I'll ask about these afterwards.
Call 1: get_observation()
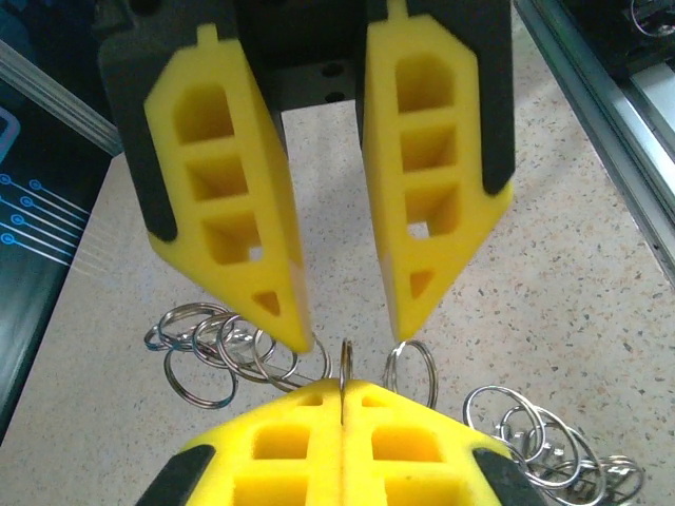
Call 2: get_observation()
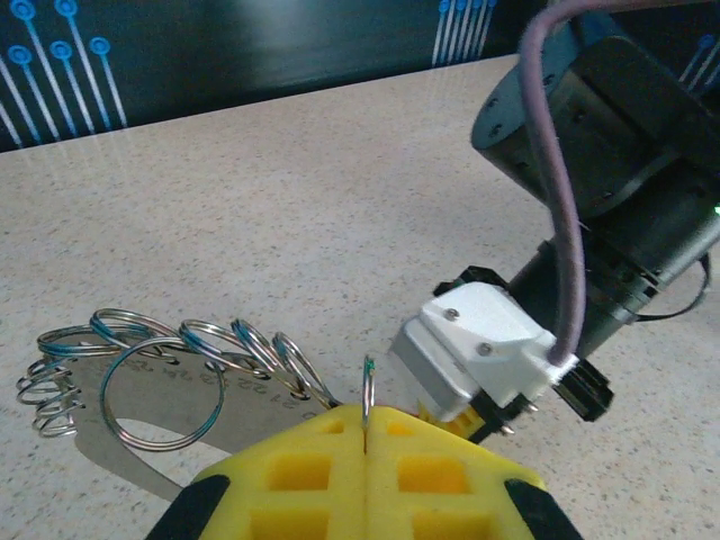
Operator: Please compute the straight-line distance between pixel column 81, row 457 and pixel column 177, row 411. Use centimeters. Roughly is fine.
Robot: 20 centimeters
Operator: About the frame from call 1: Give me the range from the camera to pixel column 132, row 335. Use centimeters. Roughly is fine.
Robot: 47 centimeters
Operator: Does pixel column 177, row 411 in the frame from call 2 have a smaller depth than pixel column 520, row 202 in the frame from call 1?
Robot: Yes
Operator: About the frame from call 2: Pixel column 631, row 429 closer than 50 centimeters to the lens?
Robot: Yes
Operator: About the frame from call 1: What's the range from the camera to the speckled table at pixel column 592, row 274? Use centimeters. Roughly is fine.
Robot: 24 centimeters
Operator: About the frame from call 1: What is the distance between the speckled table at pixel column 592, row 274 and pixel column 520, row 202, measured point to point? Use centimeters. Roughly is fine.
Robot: 7 centimeters
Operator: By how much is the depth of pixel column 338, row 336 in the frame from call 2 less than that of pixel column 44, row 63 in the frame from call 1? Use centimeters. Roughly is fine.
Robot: 36 centimeters
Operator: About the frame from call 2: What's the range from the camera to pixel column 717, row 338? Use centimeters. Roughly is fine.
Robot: 37 centimeters
